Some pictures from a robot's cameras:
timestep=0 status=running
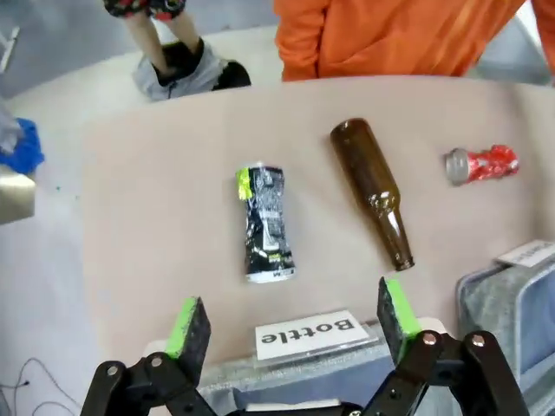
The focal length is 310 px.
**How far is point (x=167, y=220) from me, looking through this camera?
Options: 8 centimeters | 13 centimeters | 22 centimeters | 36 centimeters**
36 centimeters

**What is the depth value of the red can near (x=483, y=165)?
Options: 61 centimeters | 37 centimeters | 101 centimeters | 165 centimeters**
37 centimeters

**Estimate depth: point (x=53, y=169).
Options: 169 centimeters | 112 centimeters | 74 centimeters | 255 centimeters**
112 centimeters

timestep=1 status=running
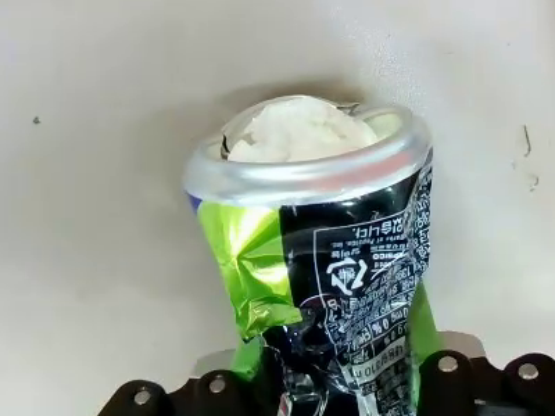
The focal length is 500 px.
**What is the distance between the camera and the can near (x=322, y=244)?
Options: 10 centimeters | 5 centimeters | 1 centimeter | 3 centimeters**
10 centimeters

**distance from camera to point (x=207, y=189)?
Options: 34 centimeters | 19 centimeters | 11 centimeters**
11 centimeters

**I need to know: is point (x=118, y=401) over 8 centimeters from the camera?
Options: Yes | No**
Yes

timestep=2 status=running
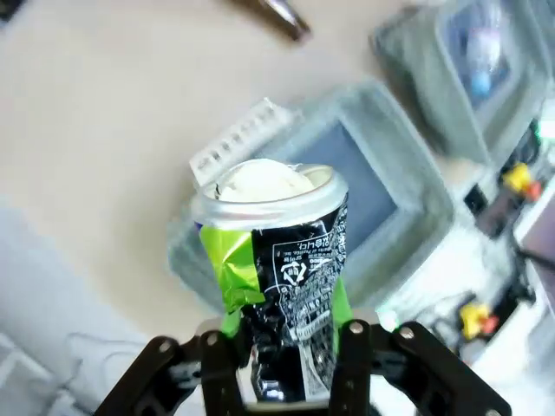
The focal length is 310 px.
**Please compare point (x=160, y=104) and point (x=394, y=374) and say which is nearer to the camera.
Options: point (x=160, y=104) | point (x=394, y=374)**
point (x=394, y=374)

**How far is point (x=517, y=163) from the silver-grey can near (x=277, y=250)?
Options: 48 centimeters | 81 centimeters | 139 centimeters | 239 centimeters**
81 centimeters

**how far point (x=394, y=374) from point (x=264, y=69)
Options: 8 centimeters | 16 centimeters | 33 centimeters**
33 centimeters

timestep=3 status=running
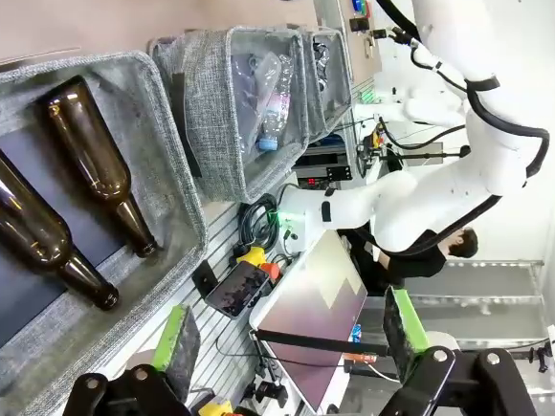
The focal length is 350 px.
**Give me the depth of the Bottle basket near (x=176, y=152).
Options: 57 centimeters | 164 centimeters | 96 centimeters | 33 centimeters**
33 centimeters

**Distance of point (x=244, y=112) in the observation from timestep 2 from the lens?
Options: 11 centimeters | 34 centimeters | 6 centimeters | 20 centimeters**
34 centimeters

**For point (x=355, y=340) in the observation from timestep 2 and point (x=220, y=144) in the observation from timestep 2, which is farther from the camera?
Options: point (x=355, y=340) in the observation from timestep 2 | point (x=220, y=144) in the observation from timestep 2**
point (x=220, y=144) in the observation from timestep 2

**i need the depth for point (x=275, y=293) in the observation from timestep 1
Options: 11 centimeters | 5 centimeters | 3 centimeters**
11 centimeters

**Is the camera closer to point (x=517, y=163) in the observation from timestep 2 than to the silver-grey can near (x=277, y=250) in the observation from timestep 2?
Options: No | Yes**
No

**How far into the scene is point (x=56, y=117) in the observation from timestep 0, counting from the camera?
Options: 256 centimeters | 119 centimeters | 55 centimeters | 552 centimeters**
119 centimeters

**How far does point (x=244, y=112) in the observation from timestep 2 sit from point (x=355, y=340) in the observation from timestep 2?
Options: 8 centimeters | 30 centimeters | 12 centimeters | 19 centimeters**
30 centimeters

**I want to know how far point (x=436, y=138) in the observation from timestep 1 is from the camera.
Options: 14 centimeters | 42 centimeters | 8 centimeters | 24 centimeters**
14 centimeters

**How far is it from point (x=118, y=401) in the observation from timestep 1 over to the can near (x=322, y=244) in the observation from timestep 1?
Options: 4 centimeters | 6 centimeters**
6 centimeters

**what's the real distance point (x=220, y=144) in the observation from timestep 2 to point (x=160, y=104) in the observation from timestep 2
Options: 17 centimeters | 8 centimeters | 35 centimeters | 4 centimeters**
8 centimeters

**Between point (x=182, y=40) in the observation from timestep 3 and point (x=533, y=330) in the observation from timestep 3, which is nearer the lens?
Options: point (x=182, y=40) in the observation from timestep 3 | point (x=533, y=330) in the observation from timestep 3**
point (x=182, y=40) in the observation from timestep 3

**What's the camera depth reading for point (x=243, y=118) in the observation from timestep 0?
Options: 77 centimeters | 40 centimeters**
40 centimeters

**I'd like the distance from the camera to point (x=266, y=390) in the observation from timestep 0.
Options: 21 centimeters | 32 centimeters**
32 centimeters

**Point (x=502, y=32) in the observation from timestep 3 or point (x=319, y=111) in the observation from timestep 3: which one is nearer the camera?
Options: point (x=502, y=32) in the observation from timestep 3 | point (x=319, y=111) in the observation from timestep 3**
point (x=319, y=111) in the observation from timestep 3

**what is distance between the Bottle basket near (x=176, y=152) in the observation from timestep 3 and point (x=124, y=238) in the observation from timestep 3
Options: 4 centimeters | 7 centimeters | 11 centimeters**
11 centimeters

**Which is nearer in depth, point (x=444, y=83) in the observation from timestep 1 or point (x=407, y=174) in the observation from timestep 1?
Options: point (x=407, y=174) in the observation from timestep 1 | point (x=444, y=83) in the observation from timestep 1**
point (x=407, y=174) in the observation from timestep 1

